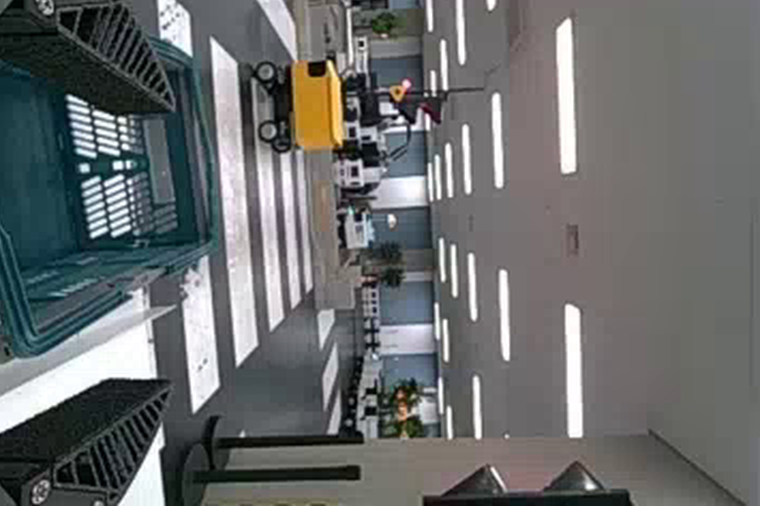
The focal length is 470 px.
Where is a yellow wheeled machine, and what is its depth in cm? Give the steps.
Location: (317, 106)
Opposite edges: (297, 63), (300, 147)
Span in the image = √((300 - 297)² + (147 - 63)²) = 84 px
Actual span ≈ 71.8 cm
Depth = focal length × actual span / span in the image = 470 × 71.8 / 84 = 401.7 cm
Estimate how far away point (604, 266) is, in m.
3.446
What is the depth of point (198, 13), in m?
2.855
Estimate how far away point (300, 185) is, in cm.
596.7
